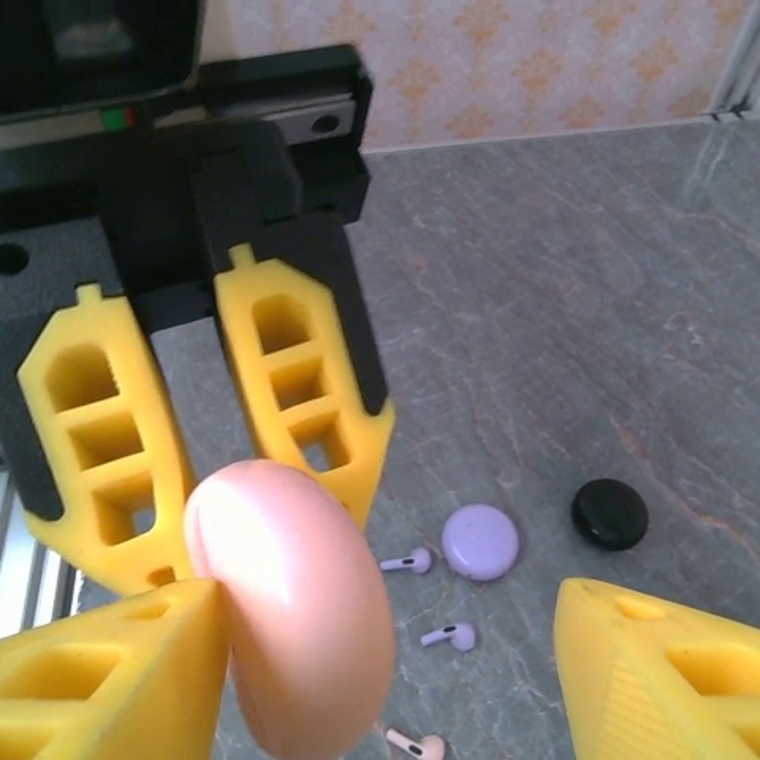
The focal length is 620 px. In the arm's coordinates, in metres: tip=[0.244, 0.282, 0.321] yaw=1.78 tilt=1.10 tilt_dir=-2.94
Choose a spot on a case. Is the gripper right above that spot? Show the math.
Case: at (293, 619)
Spot straight below the gripper: (395, 607)
Error right in the picture ≈ -0.013 m
Error up in the picture ≈ -0.004 m
Picture right, in the arm's axes = (cos(yaw), sin(yaw)) = (cos(1.78), sin(1.78)) = (-0.208, 0.978)
Picture up, in the arm's axes = (-sin(yaw), cos(yaw)) = (-0.978, -0.208)
Move = error right × picture right + error up × picture up = -0.013 × (-0.208, 0.978) + (-0.004) × (-0.978, -0.208) = (0.007, -0.012) m
Target = tip + move = (0.244, 0.282) + (0.007, -0.012) = (0.251, 0.270) m
Length of the move = √(0.007² + (-0.012)²) = 0.014 m
Lined up (within 0.02 m)? 0.014 < 0.02, so yes
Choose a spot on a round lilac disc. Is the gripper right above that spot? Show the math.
Round lilac disc: at (482, 540)
Spot straight below the gripper: (395, 607)
Error right in the picture ≈ 0.059 m
Error up in the picture ≈ 0.124 m
Picture right, in the arm's axes = (cos(yaw), sin(yaw)) = (cos(1.78), sin(1.78)) = (-0.208, 0.978)
Picture up, in the arm's axes = (-sin(yaw), cos(yaw)) = (-0.978, -0.208)
Move = error right × picture right + error up × picture up = 0.059 × (-0.208, 0.978) + 0.124 × (-0.978, -0.208) = (-0.134, 0.032) m
Target = tip + move = (0.244, 0.282) + (-0.134, 0.032) = (0.110, 0.314) m
Length of the move = √((-0.134)² + 0.032²) = 0.138 m
Lined up (within 0.02 m)? 0.138 ≥ 0.02, so no
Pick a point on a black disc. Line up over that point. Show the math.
Black disc: at (608, 513)
Spot straight below the gripper: (395, 607)
Error right in the picture ≈ 0.143 m
Error up in the picture ≈ 0.141 m
Picture right, in the arm's axes = (cos(yaw), sin(yaw)) = (cos(1.78), sin(1.78)) = (-0.208, 0.978)
Picture up, in the arm's axes = (-sin(yaw), cos(yaw)) = (-0.978, -0.208)
Move = error right × picture right + error up × picture up = 0.143 × (-0.208, 0.978) + 0.141 × (-0.978, -0.208) = (-0.168, 0.111) m
Target = tip + move = (0.244, 0.282) + (-0.168, 0.111) = (0.076, 0.393) m
Length of the move = √((-0.168)² + 0.111²) = 0.201 m
Lined up before moving (within 0.02 m)? 0.201 ≥ 0.02, so no
